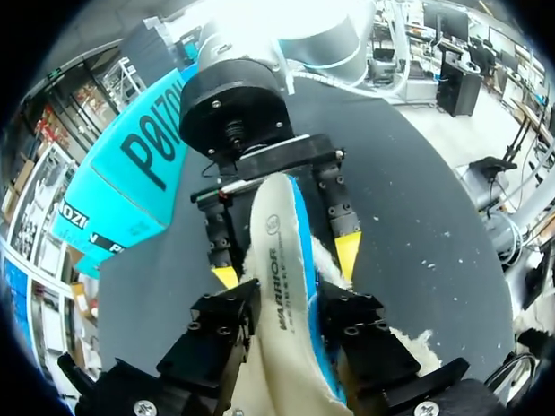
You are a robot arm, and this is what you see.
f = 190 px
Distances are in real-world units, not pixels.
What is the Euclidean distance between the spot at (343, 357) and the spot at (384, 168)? 202 millimetres
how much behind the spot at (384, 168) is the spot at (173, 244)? 36 millimetres
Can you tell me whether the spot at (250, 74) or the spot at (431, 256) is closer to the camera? The spot at (250, 74)
